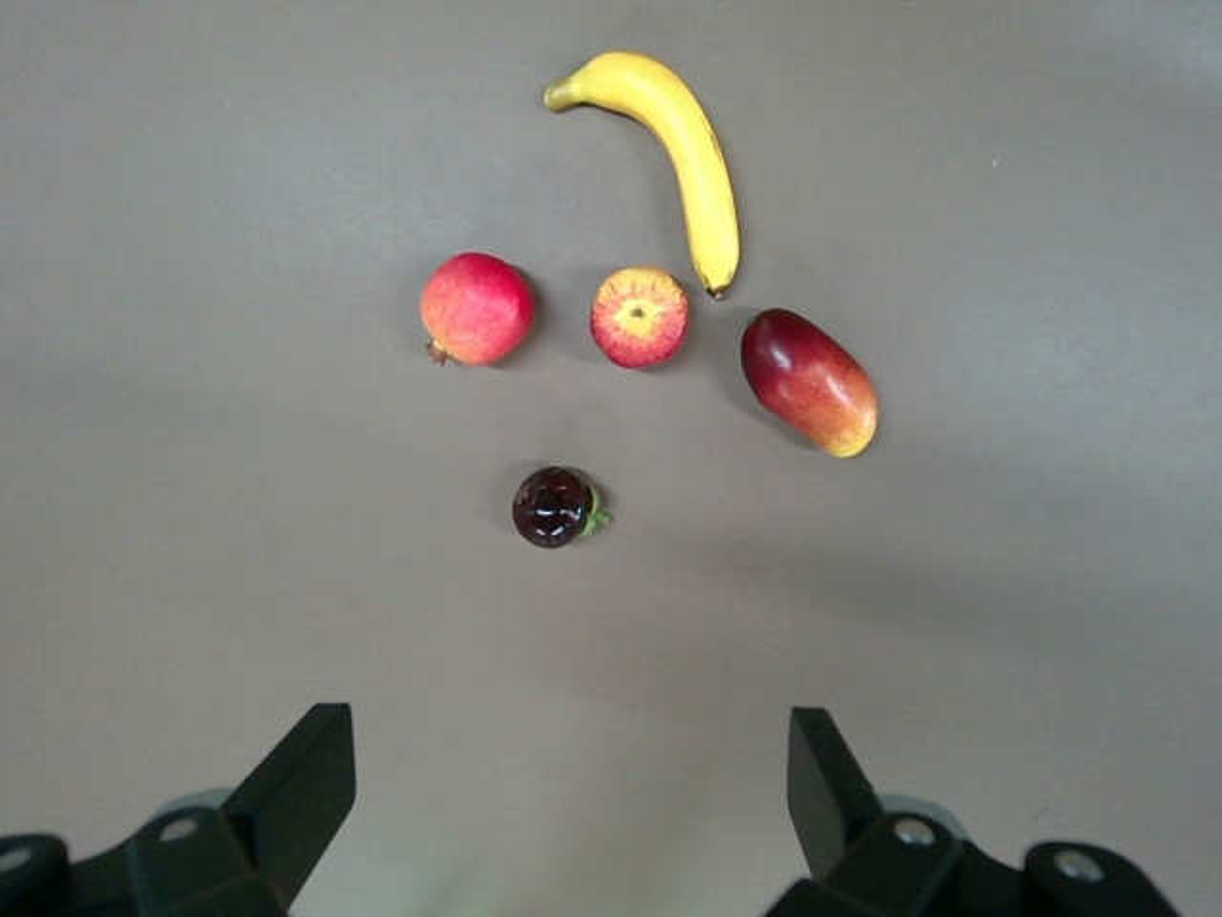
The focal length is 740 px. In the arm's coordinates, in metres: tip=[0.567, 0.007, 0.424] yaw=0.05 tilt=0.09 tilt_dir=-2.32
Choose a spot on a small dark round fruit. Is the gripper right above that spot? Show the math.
Small dark round fruit: pixel (558, 511)
Where the gripper would land: (639, 462)
Offset right in the image ≈ -0.059 m
Offset up in the image ≈ -0.029 m
Image right, in the arm's axes = (cos(yaw), sin(yaw)) = (cos(0.05), sin(0.05)) = (0.999, 0.050)
Image up, in the arm's axes = (-sin(yaw), cos(yaw)) = (-0.050, 0.999)
Move = offset right * image right + offset up * image up = -0.059 * (0.999, 0.050) + (-0.029) * (-0.050, 0.999) = (-0.057, -0.032) m
Target = tip + move = (0.567, 0.007) + (-0.057, -0.032) = (0.510, -0.025) m
Length of the move = sqrt((-0.057)^2 + (-0.032)^2) = 0.065 m
Lined up (within 0.02 m)? 0.065 >= 0.02, so no
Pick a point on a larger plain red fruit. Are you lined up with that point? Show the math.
Larger plain red fruit: pixel (804, 377)
Where the gripper would land: (639, 462)
Offset right in the image ≈ 0.118 m
Offset up in the image ≈ 0.067 m
Image right, in the arm's axes = (cos(yaw), sin(yaw)) = (cos(0.05), sin(0.05)) = (0.999, 0.050)
Image up, in the arm's axes = (-sin(yaw), cos(yaw)) = (-0.050, 0.999)
Move = offset right * image right + offset up * image up = 0.118 * (0.999, 0.050) + 0.067 * (-0.050, 0.999) = (0.115, 0.073) m
Target = tip + move = (0.567, 0.007) + (0.115, 0.073) = (0.682, 0.080) m
Length of the move = sqrt(0.115^2 + 0.073^2) = 0.136 m
Lined up (within 0.02 m)? 0.136 >= 0.02, so no
